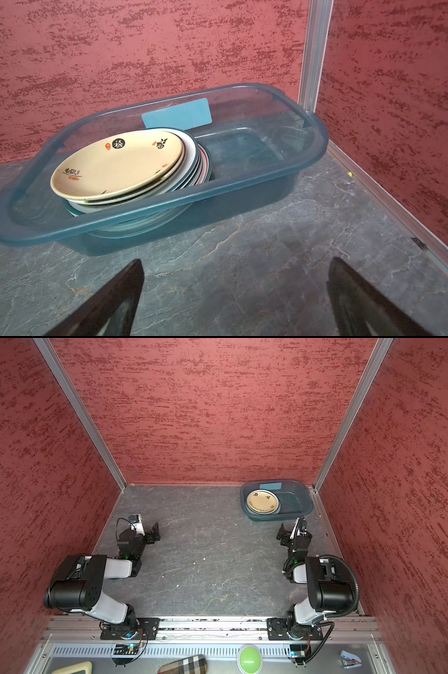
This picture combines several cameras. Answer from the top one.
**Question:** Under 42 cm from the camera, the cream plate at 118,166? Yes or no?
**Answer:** yes

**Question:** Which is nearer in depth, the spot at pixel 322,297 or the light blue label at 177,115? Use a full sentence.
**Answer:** Between the spot at pixel 322,297 and the light blue label at 177,115, the one closer to the camera is the spot at pixel 322,297.

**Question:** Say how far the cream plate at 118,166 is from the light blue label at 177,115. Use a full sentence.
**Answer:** The direct distance between the cream plate at 118,166 and the light blue label at 177,115 works out to 14.2 cm.

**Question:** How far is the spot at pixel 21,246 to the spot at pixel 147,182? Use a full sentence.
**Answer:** The spot at pixel 147,182 lies at a distance from the spot at pixel 21,246 of about 10.2 cm.

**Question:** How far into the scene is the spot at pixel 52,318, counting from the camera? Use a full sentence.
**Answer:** The depth of the spot at pixel 52,318 is 18.8 cm.

